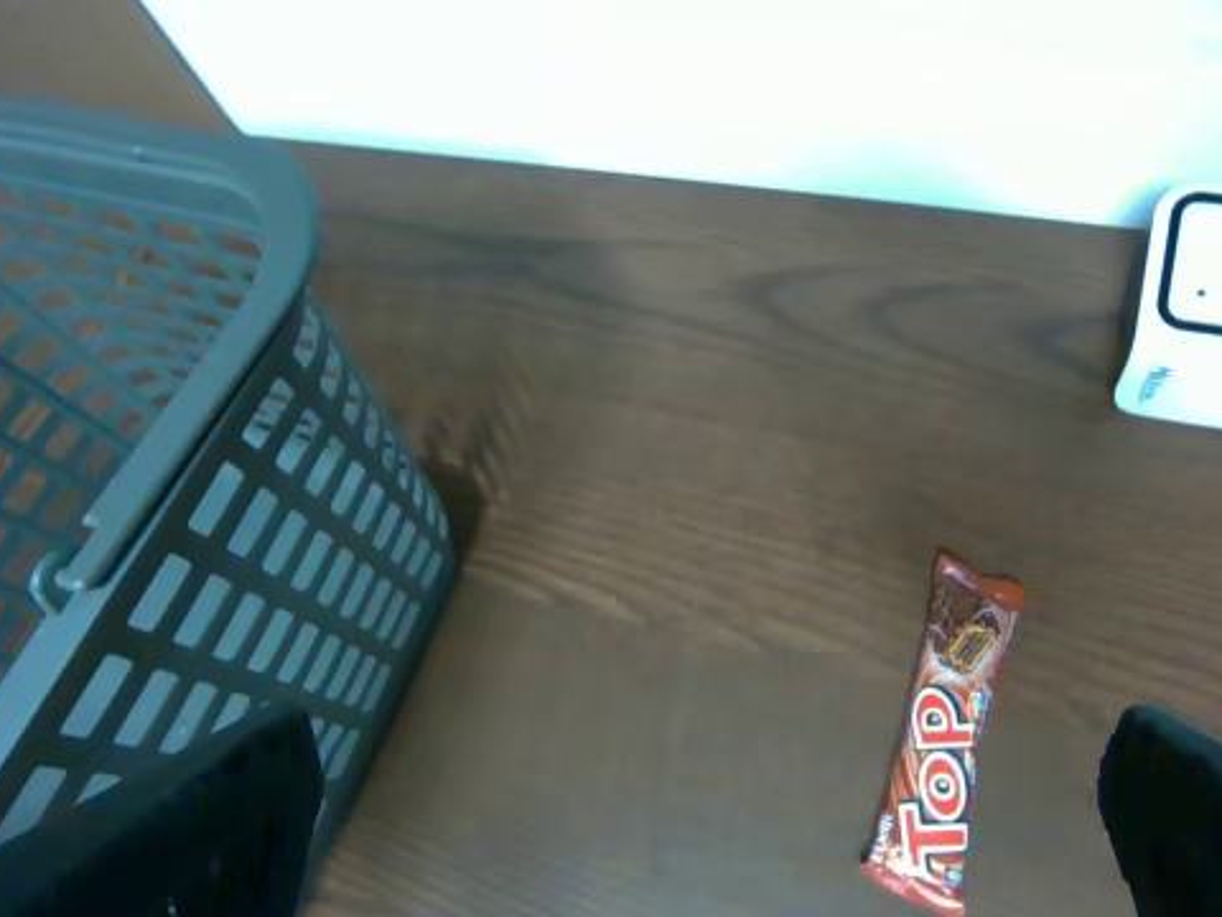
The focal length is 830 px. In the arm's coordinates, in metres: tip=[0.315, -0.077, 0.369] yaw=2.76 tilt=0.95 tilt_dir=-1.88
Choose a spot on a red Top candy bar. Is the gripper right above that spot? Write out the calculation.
Red Top candy bar: at (920, 839)
Spot straight below the gripper: (769, 867)
Error right in the image ≈ 0.076 m
Error up in the image ≈ 0.012 m
Image right, in the arm's axes = (cos(yaw), sin(yaw)) = (cos(2.76), sin(2.76)) = (-0.928, 0.372)
Image up, in the arm's axes = (-sin(yaw), cos(yaw)) = (-0.372, -0.928)
Move = error right × image right + error up × image up = 0.076 × (-0.928, 0.372) + 0.012 × (-0.372, -0.928) = (-0.075, 0.017) m
New position = tip + move = (0.315, -0.077) + (-0.075, 0.017) = (0.240, -0.060) m
Length of the move = √((-0.075)² + 0.017²) = 0.077 m
Lined up (within 0.02 m)? 0.077 ≥ 0.02, so no
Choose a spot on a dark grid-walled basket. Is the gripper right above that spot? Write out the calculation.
Dark grid-walled basket: at (169, 559)
Spot straight below the gripper: (769, 867)
Error right in the image ≈ -0.195 m
Error up in the image ≈ 0.083 m
Image right, in the arm's axes = (cos(yaw), sin(yaw)) = (cos(2.76), sin(2.76)) = (-0.928, 0.372)
Image up, in the arm's axes = (-sin(yaw), cos(yaw)) = (-0.372, -0.928)
Move = error right × image right + error up × image up = -0.195 × (-0.928, 0.372) + 0.083 × (-0.372, -0.928) = (0.150, -0.150) m
New position = tip + move = (0.315, -0.077) + (0.150, -0.150) = (0.465, -0.227) m
Length of the move = √(0.150² + (-0.150)²) = 0.212 m
Lined up (within 0.02 m)? 0.212 ≥ 0.02, so no
